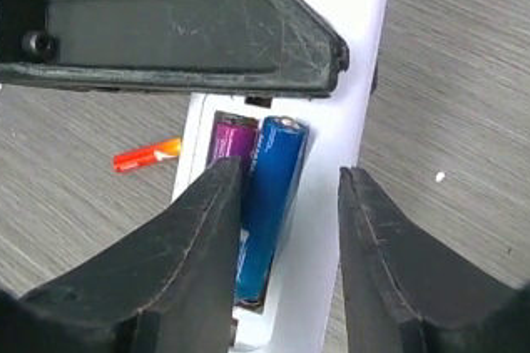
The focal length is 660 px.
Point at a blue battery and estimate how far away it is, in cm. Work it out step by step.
Position in the image: (285, 136)
Opposite edges: (243, 304), (288, 117)
Span in pixels = sqrt((288 - 243)^2 + (304 - 117)^2) = 192 px
Actual span: about 4.4 cm
Depth = focal length * actual span / span in pixels = 660 * 4.4 / 192 = 15.1 cm
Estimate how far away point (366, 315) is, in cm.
8.7
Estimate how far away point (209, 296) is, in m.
0.099
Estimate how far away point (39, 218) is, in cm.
37.9
